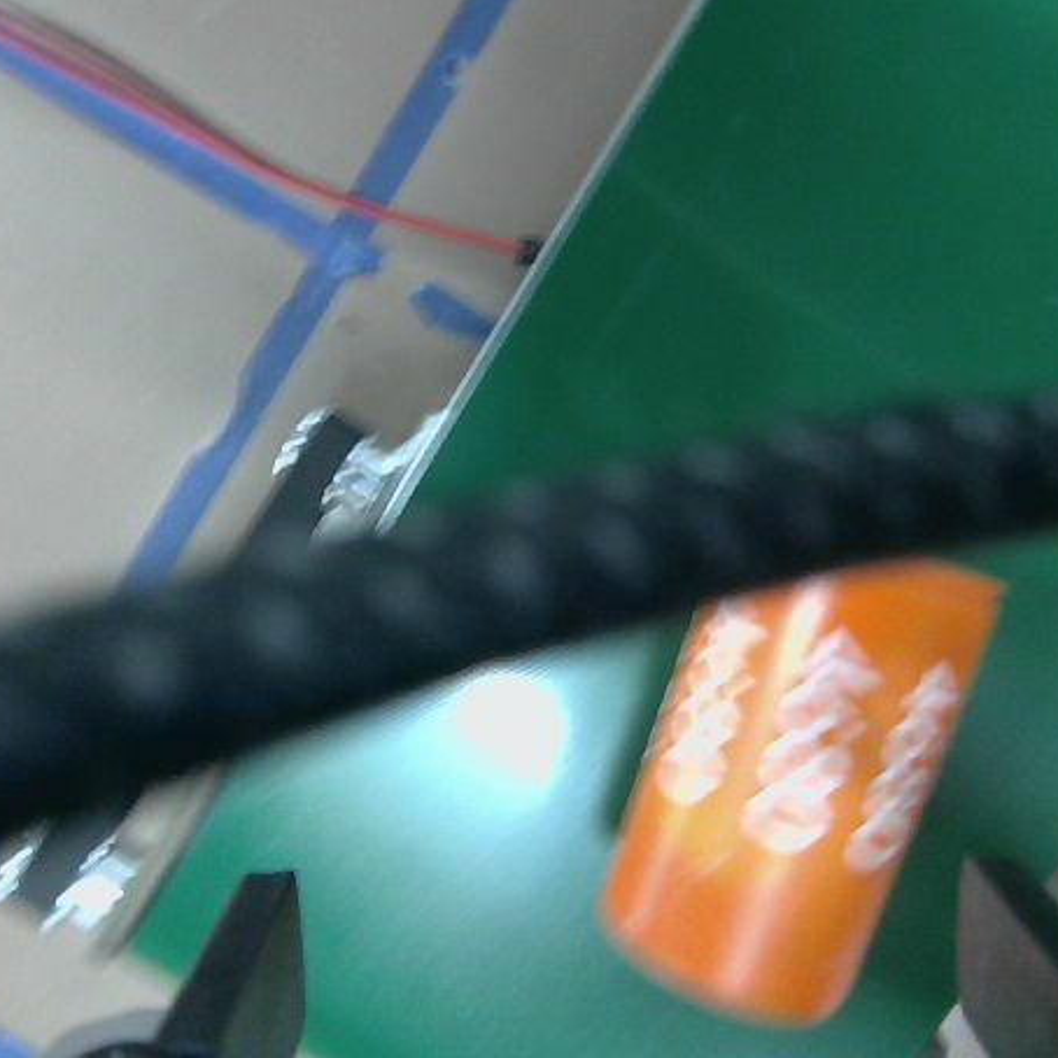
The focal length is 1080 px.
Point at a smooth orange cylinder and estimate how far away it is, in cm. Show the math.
Position in the image: (819, 690)
Endpoints: (658, 722), (917, 817)
Apparent size = √((917 - 658)² + (817 - 722)²) = 276 px
Physical size ≈ 4.7 cm
Distance = focal length · physical size / apparent size = 1080 · 4.7 / 276 = 18.4 cm
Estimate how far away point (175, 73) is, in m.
0.266
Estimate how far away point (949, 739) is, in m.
0.210
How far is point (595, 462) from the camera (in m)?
0.203
